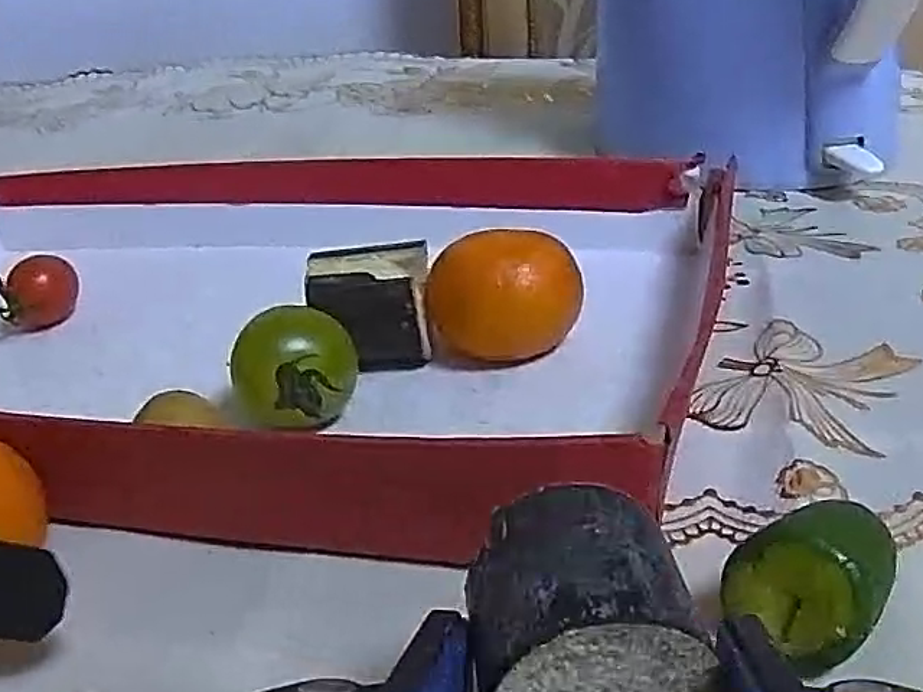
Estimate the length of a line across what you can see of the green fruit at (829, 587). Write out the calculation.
True size ≈ 2.8 cm
Edge pixels: (760, 532), (874, 623)
Apparent size = √((874 − 760)² + (623 − 532)²) = 146 px
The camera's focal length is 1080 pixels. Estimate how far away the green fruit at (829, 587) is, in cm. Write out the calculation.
Distance = focal length × true size / apparent size = 1080 × 2.8 / 146 = 20.7 cm
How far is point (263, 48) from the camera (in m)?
1.049
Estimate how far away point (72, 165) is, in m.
0.543
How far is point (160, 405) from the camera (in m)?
0.244
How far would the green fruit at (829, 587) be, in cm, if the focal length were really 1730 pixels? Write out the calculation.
Distance = focal length × true size / apparent size = 1730 × 2.8 / 146 = 33.2 cm
